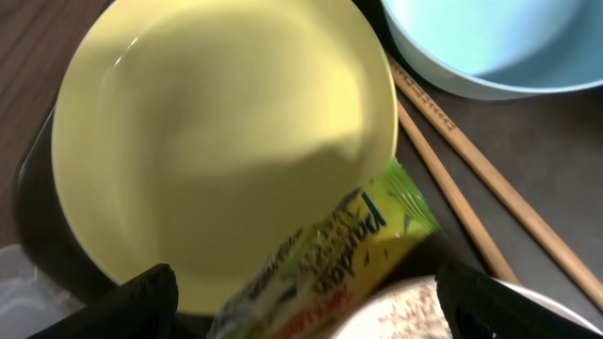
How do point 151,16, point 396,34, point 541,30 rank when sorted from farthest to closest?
point 151,16 > point 541,30 > point 396,34

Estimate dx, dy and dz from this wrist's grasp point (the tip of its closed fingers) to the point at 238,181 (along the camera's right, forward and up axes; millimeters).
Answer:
(-35, 77, 27)

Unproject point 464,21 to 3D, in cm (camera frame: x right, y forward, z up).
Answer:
(8.3, 15.6, 7.7)

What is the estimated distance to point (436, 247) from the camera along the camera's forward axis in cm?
15.0

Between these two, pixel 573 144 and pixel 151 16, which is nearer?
pixel 573 144

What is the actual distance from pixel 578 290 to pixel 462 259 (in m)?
0.051

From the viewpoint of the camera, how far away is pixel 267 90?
17.4cm

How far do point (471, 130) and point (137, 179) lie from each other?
188mm

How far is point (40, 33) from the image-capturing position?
20.7cm

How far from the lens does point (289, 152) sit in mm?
168

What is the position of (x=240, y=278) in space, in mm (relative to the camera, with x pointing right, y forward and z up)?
(-33, 161, -57)

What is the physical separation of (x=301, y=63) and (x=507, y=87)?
102mm

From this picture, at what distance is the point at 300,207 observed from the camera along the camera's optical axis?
16.3 cm

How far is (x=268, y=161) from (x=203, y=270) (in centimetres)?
6.9

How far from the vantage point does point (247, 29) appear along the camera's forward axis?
0.177m

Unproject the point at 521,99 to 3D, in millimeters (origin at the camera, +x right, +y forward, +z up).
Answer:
(109, 151, 35)

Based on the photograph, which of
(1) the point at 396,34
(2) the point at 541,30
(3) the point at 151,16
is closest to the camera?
(1) the point at 396,34

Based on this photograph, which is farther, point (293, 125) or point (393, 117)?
point (293, 125)

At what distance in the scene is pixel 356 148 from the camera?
0.523 feet

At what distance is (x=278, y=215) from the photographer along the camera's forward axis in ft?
0.542

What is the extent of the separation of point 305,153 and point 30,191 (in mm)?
179

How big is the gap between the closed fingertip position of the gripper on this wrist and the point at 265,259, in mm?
71

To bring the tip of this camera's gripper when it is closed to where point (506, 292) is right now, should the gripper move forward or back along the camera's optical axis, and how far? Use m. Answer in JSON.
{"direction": "back", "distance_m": 0.027}

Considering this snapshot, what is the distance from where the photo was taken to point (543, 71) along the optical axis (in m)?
0.135

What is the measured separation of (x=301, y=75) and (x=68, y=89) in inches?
5.24

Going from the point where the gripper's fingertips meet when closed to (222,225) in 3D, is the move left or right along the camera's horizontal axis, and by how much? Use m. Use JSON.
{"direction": "left", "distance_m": 0.044}

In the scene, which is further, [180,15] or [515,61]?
[180,15]
